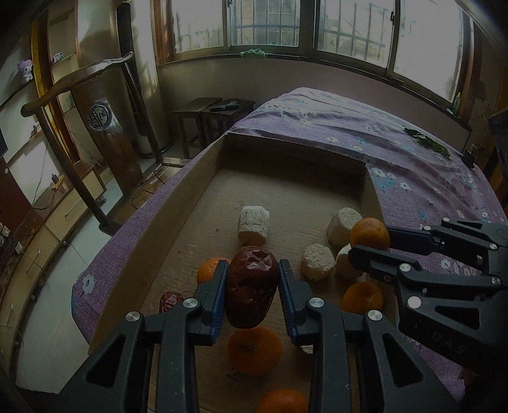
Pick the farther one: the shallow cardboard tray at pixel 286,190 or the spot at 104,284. The shallow cardboard tray at pixel 286,190
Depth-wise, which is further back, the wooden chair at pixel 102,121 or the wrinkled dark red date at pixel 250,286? The wooden chair
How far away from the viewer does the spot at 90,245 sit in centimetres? Approximately 100.0 cm
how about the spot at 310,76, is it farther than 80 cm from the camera Yes
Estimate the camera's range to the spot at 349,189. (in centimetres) Approximately 24.3 cm
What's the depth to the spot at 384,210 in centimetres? Approximately 22.9 cm
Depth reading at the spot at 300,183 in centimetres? Approximately 24.5 cm
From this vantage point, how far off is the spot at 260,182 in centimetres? Approximately 24.3 cm
